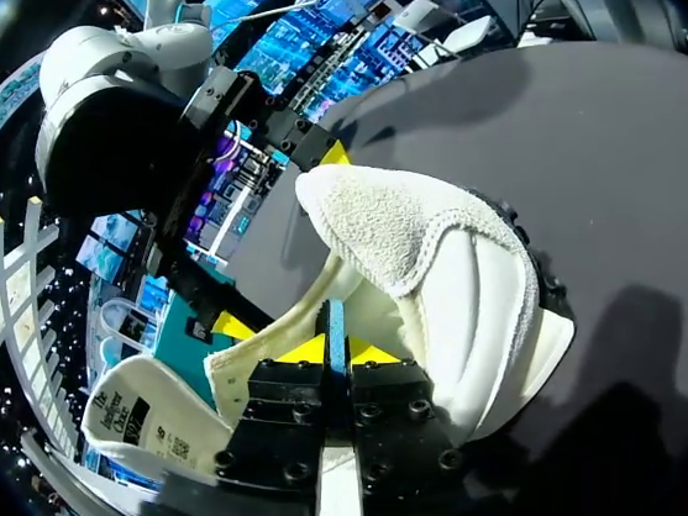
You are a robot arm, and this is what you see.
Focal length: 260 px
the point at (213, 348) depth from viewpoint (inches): 15.8
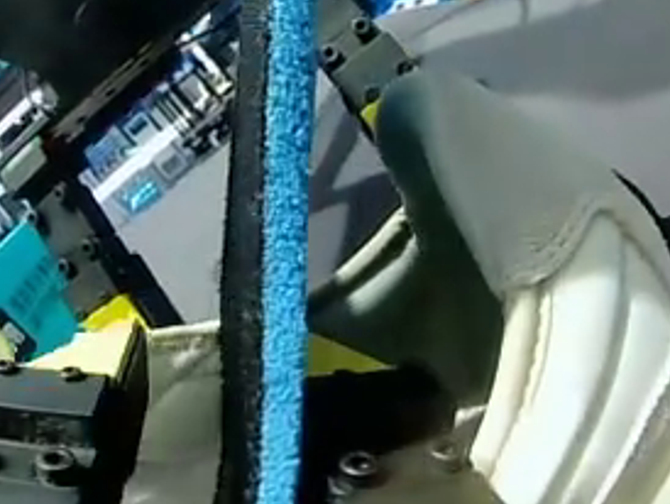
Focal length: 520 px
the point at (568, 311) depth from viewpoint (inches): 2.9
